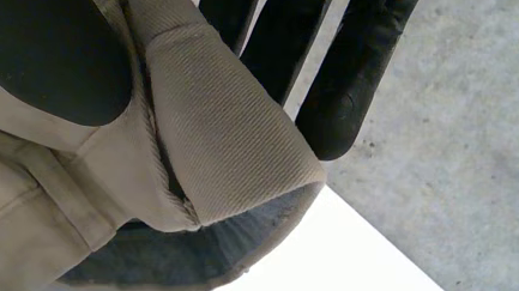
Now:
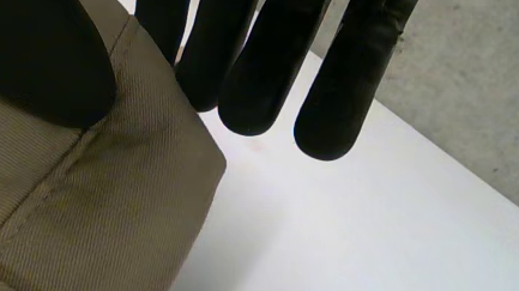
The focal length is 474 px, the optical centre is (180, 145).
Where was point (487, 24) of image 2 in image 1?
[454, 140]
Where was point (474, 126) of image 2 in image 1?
[438, 237]
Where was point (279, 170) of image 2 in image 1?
[245, 287]
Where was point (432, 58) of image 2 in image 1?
[400, 166]
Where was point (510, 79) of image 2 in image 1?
[474, 195]
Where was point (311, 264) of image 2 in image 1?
out of view
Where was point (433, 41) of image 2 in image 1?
[402, 150]
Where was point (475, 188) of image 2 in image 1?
out of view
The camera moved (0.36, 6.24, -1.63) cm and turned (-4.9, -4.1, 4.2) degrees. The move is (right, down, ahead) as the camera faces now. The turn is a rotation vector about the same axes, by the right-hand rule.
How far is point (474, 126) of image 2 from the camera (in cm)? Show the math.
Same point in image 1: (438, 237)
Lens distortion: small
With the camera's turn undone = (438, 237) rotated by (4.9, 4.1, -4.2) degrees = (485, 178)
Parallax in y = 178 - 126 = 52 px
Pixels from centre = 178 - 145 = 33 px
Depth = (focal length * move down - pixels from centre * move ahead) / parallax = (474 * 6.24 - 33 * (-1.63)) / 52 = (2957.76 - (-53.79)) / 52 = 3011.55 / 52 = 57.9 cm
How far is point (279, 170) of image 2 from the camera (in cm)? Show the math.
Same point in image 1: (245, 287)
Lens distortion: small
With the camera's turn undone = (245, 287) rotated by (4.9, 4.1, -4.2) degrees = (287, 239)
Parallax in y = 239 - 170 = 69 px
Pixels from centre = 239 - 145 = 94 px
Depth = (focal length * move down - pixels from centre * move ahead) / parallax = (474 * 6.24 - 94 * (-1.63)) / 69 = (2957.76 - (-153.22)) / 69 = 3110.98 / 69 = 45.1 cm
